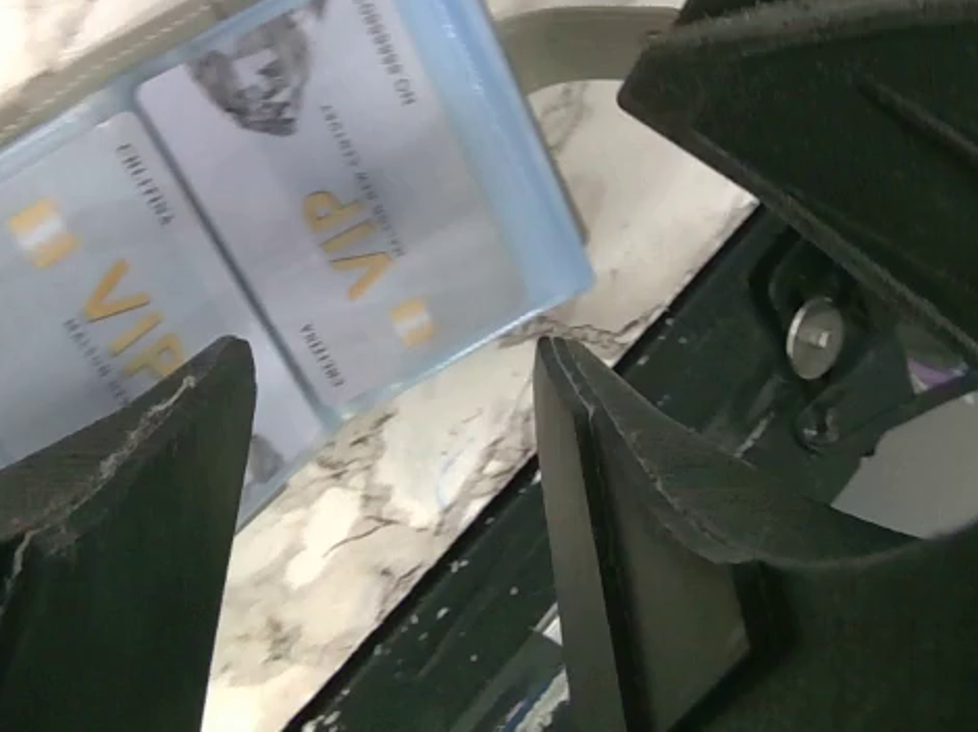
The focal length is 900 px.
Grasp planning: width of the silvery-white VIP card at [300, 123]? Roughly is fine. Roughly 5 cm.
What's your best estimate of how long the silvery-white VIP card at [300, 123] is? Roughly is fine. Roughly 9 cm.
